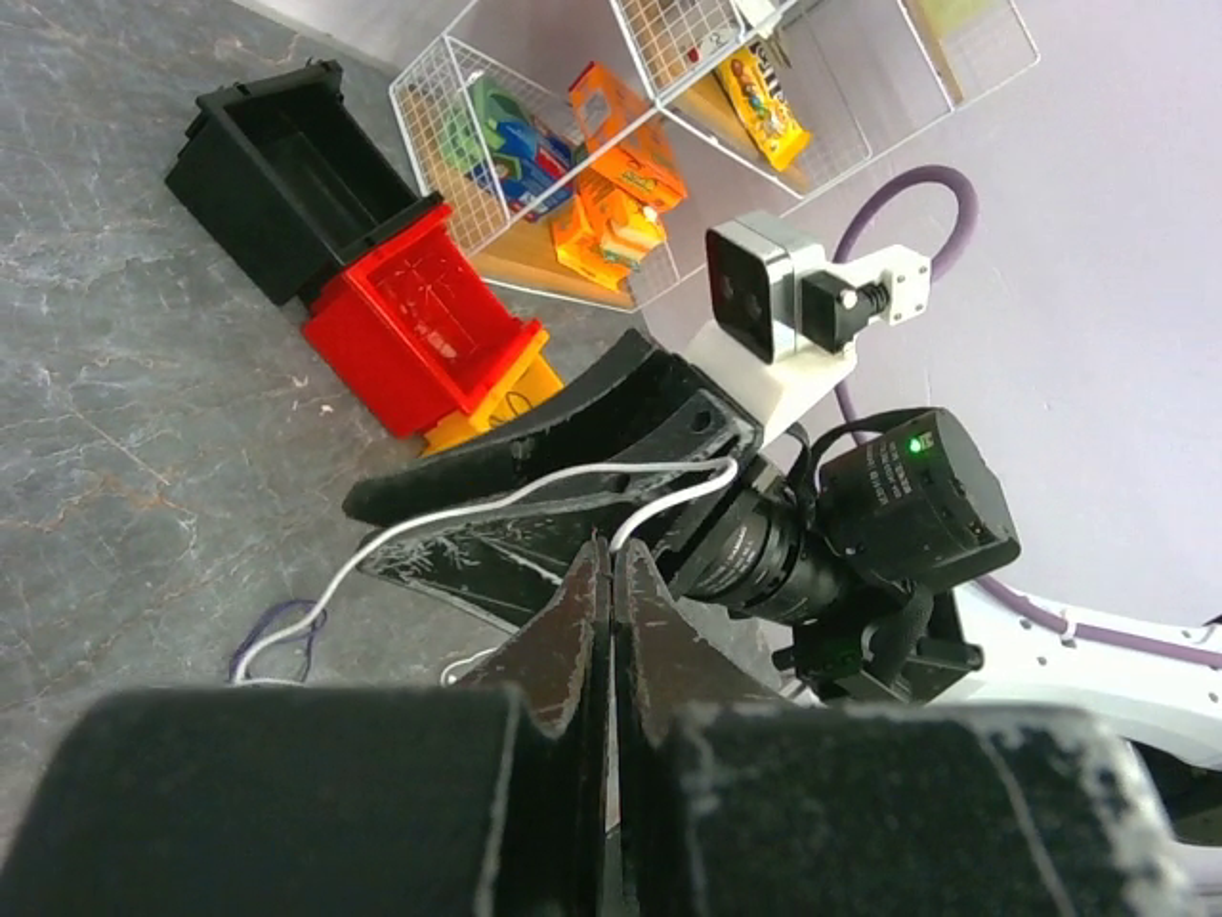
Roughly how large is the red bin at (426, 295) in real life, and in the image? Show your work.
True span: about 12.0 cm
Edge pixels: (365, 256), (480, 404)
Span in the image = sqrt((480 - 365)^2 + (404 - 256)^2) = 187 px
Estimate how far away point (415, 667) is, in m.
0.489
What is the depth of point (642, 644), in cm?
9.1
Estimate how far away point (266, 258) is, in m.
0.482
